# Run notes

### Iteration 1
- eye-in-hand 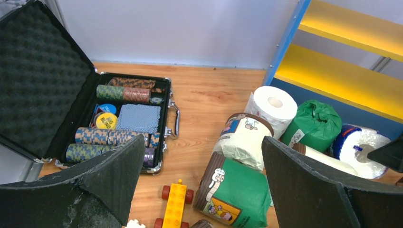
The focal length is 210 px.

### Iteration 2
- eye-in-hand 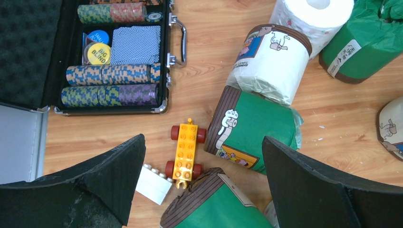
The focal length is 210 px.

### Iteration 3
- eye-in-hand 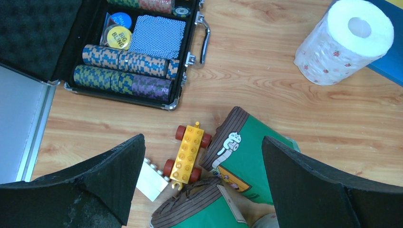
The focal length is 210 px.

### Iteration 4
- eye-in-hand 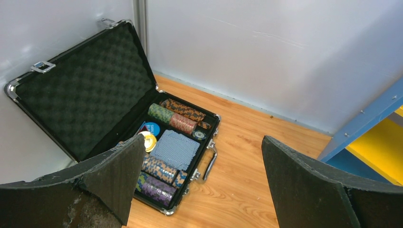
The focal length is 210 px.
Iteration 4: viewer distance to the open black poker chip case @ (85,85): 0.424 metres.
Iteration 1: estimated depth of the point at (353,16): 0.501 metres.
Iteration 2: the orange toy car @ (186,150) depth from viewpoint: 0.352 metres.
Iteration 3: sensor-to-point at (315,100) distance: 0.417 metres.
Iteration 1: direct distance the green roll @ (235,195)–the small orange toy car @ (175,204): 0.122 metres.
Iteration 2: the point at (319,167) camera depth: 0.092 metres.
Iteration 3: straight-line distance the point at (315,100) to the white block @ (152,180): 0.351 metres.
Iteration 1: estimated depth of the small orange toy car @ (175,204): 0.390 metres.
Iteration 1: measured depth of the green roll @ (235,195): 0.347 metres.
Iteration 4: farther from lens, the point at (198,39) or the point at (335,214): The point at (198,39).
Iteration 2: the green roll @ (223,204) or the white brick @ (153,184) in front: The green roll.
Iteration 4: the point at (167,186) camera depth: 0.435 metres.
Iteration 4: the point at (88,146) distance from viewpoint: 0.449 metres.
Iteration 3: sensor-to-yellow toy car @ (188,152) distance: 0.354 metres.
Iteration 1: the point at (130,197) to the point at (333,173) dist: 0.106 metres.
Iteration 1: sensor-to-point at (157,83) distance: 0.600 metres.
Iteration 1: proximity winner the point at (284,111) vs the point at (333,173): The point at (333,173).
